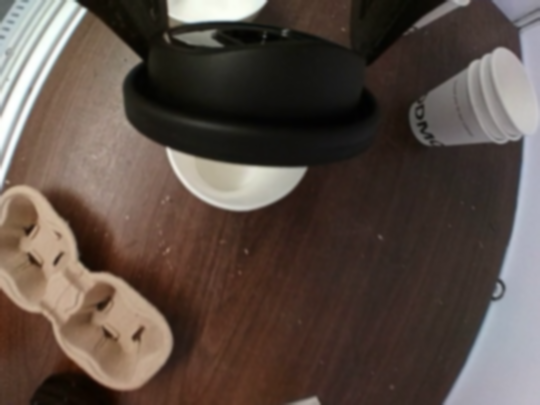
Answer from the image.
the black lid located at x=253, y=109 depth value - 60 mm
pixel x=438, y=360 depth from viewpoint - 325 mm
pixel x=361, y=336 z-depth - 296 mm
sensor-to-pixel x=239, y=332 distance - 268 mm
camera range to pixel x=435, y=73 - 328 mm
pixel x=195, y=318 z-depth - 260 mm
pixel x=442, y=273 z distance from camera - 322 mm
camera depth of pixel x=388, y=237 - 304 mm
